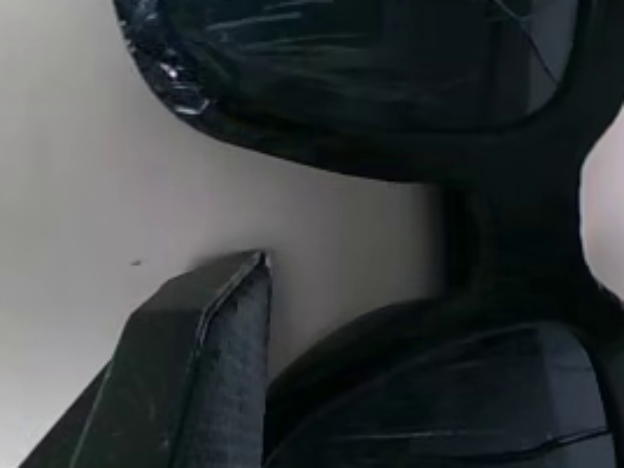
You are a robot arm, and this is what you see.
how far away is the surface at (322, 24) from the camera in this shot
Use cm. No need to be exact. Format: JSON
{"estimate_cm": 9}
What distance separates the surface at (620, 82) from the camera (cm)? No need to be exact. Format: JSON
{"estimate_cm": 10}
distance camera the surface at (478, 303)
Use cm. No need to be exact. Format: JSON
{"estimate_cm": 10}
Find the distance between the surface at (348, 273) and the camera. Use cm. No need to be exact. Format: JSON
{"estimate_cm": 11}
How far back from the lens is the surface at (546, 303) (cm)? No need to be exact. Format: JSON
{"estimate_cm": 10}
